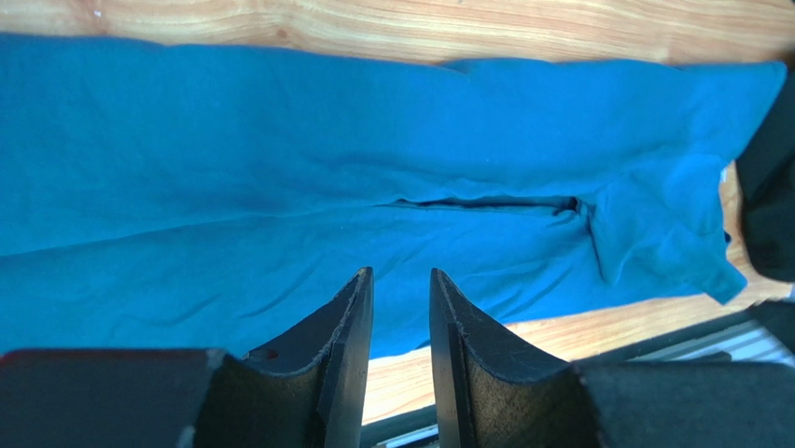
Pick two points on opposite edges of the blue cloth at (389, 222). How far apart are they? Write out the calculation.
Actual span ≈ 19.5 cm
Edge pixels: (388, 354), (392, 63)
Apparent span = √((392 - 388)² + (354 - 63)²) = 291 px
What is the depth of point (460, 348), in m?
0.078
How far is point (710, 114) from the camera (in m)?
0.362
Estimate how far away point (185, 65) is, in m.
0.196
